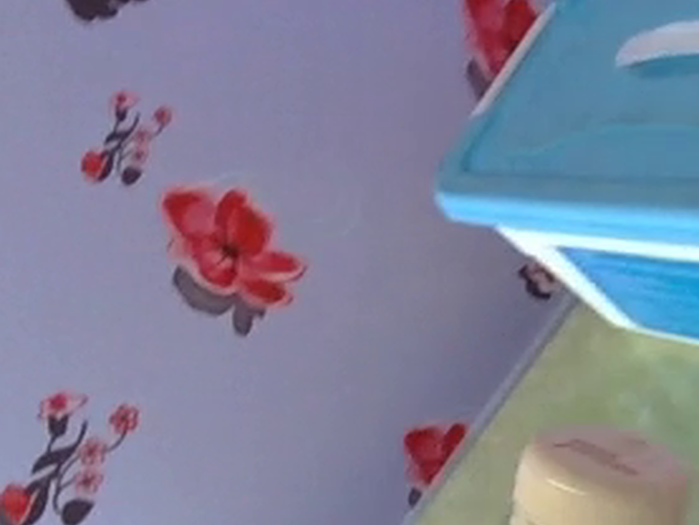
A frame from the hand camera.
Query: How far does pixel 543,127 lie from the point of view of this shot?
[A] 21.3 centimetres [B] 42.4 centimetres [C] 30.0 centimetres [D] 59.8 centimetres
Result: D
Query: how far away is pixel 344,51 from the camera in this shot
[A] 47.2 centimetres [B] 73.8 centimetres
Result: B
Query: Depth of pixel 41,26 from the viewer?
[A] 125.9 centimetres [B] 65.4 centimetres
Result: B
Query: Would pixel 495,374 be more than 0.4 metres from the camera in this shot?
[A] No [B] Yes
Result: B
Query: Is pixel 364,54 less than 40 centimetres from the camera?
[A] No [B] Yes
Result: A
